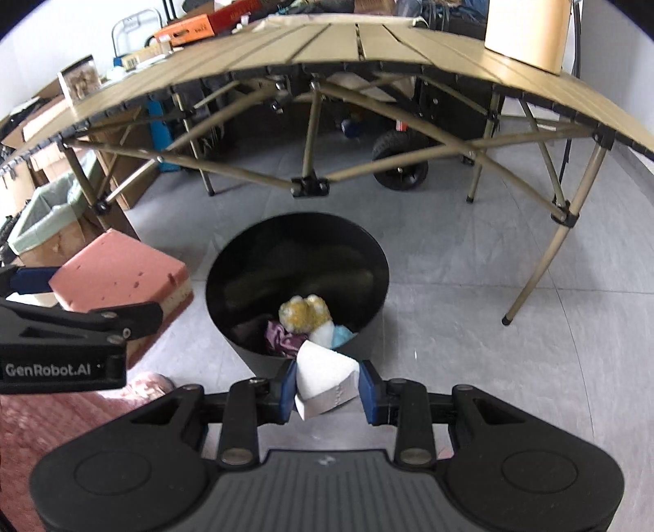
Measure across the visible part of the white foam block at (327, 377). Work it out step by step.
Real size ≈ 3.1 cm
Edges: (326, 411), (328, 349)
Apparent size = sqrt((328 - 326)^2 + (411 - 349)^2) = 62 px
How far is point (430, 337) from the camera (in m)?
0.59
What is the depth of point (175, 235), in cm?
81.4
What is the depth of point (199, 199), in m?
0.91
